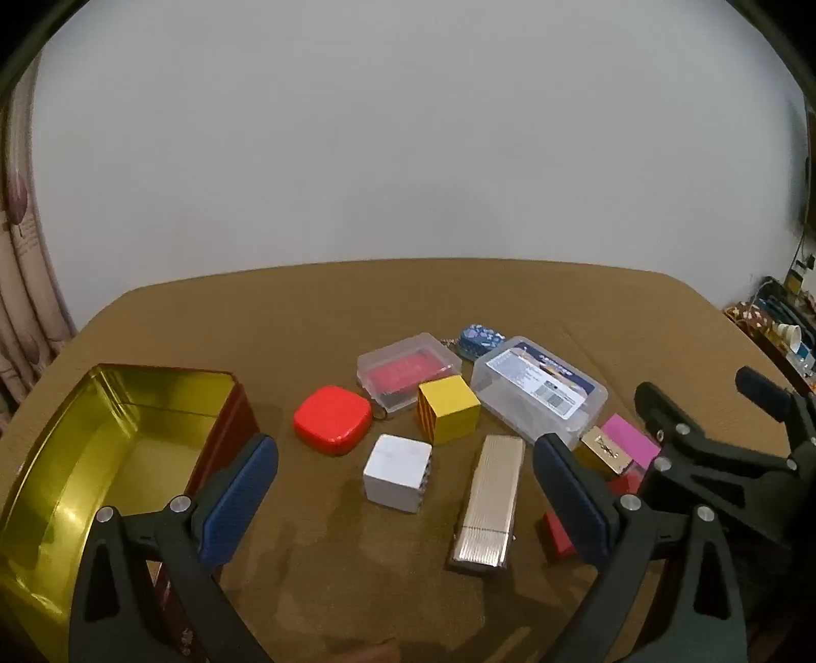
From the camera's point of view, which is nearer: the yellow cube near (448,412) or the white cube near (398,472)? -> white cube
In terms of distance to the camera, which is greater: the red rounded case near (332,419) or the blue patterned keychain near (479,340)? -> blue patterned keychain
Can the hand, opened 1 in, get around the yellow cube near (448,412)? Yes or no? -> No
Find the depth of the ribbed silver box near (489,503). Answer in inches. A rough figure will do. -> 6
